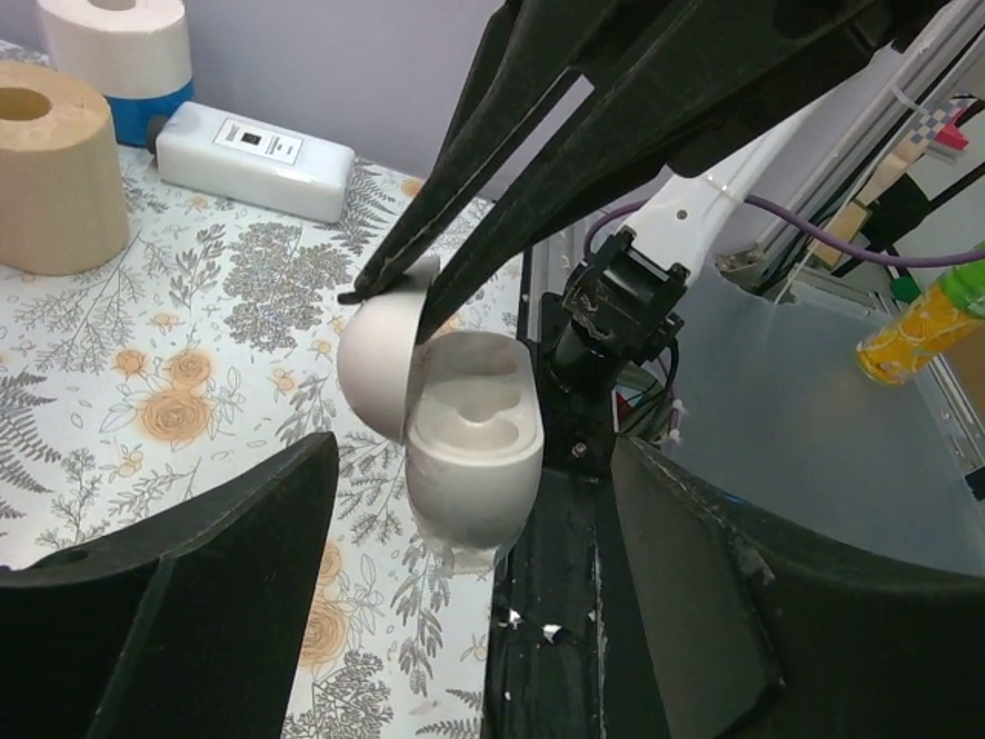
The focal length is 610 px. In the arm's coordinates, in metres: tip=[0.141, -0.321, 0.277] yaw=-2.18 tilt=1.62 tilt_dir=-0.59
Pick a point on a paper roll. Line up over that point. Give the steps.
Paper roll: pixel (63, 200)
Going straight down, the gripper lands at: (474, 448)
Offset right in the image ~ -0.243 m
Offset up in the image ~ 0.273 m
Image right, in the arm's axes = (cos(yaw), sin(yaw)) = (cos(-2.18), sin(-2.18)) = (-0.572, -0.820)
Image up, in the arm's axes = (-sin(yaw), cos(yaw)) = (0.820, -0.572)
Move = offset right * image right + offset up * image up = -0.243 * (-0.572, -0.820) + 0.273 * (0.820, -0.572) = (0.363, 0.043) m
New position = tip + move = (0.141, -0.321) + (0.363, 0.043) = (0.504, -0.278) m
Distance to move = sqrt(0.363**2 + 0.043**2) = 0.366 m
Lined up to begin with (within 0.02 m)? 0.366 >= 0.02, so no
